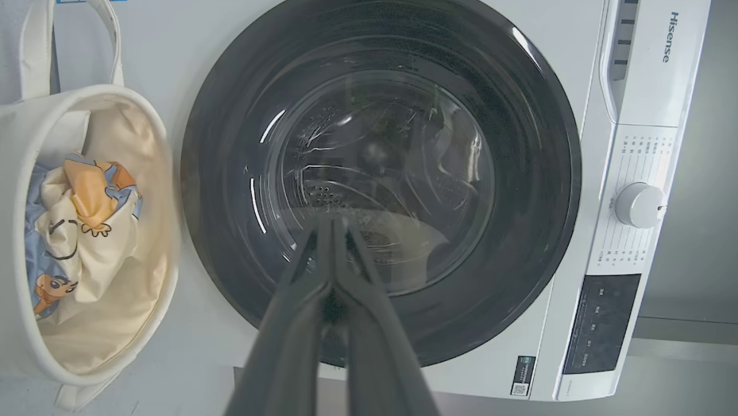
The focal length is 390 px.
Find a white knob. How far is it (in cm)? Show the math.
Pixel: (638, 205)
Edges: (617, 197), (660, 212)
Apparent size = sqrt((660 - 617)^2 + (212 - 197)^2) = 46 px
True size ≈ 5.3 cm
Depth = focal length * true size / apparent size = 390 * 5.3 / 46 = 44.9 cm
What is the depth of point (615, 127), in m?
0.46
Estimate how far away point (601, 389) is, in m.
0.56
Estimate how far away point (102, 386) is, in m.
0.40
